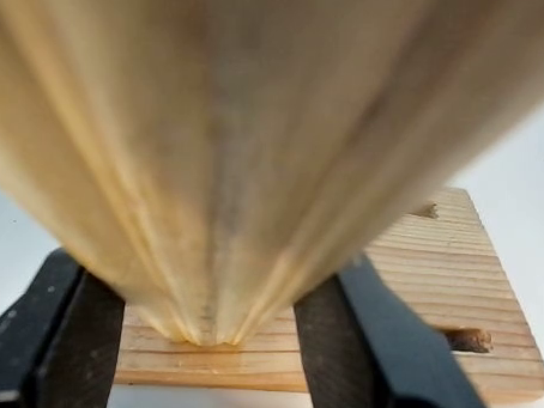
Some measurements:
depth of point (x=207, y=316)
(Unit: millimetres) 80mm
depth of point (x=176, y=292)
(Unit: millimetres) 69mm
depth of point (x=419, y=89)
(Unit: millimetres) 46mm
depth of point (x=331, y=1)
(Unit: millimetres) 37mm
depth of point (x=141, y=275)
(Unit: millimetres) 66mm
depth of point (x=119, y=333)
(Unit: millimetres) 77mm
